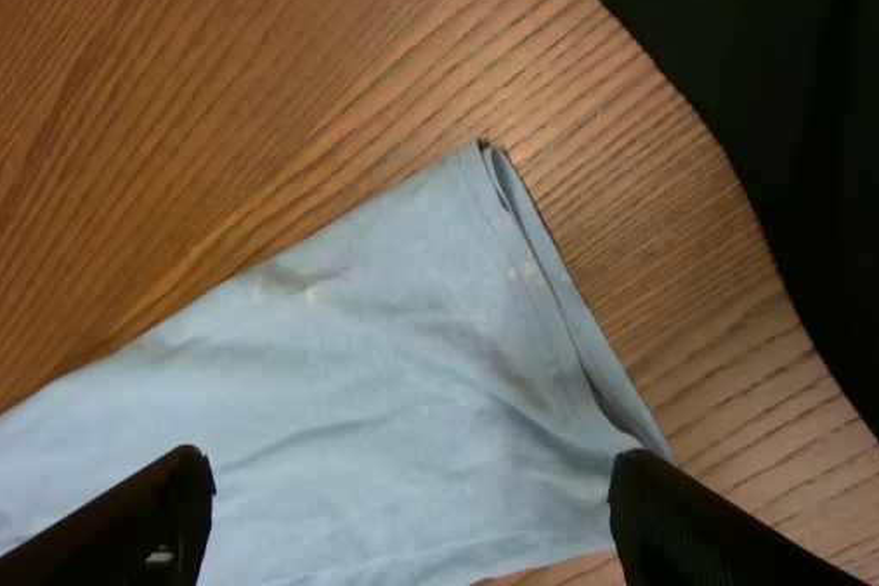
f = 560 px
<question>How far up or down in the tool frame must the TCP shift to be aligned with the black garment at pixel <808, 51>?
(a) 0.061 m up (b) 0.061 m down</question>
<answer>a</answer>
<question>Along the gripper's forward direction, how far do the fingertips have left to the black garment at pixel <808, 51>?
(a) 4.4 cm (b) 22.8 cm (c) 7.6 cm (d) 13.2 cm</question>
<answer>d</answer>
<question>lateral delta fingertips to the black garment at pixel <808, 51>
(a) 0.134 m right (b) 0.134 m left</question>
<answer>a</answer>
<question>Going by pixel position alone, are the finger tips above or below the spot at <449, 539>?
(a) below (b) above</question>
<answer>b</answer>
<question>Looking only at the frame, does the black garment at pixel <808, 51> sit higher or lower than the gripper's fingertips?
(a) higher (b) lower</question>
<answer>a</answer>
